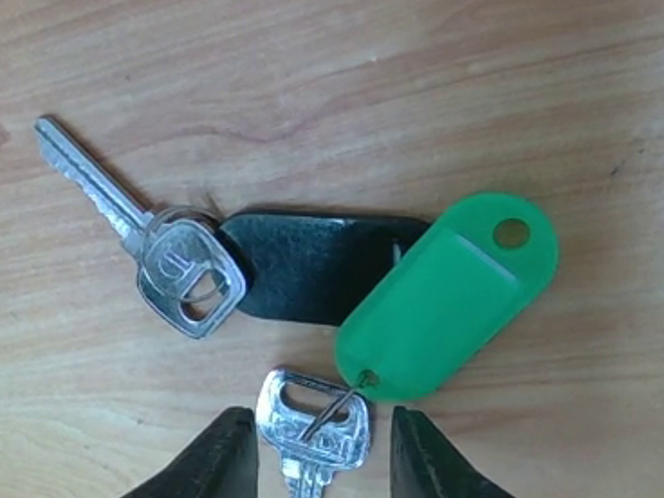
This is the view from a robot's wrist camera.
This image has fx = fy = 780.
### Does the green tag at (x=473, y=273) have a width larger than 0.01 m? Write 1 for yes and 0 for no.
1

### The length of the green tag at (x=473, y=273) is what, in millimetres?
Roughly 45 mm at its longest.

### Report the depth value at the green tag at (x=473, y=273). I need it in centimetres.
Around 12.6 cm.

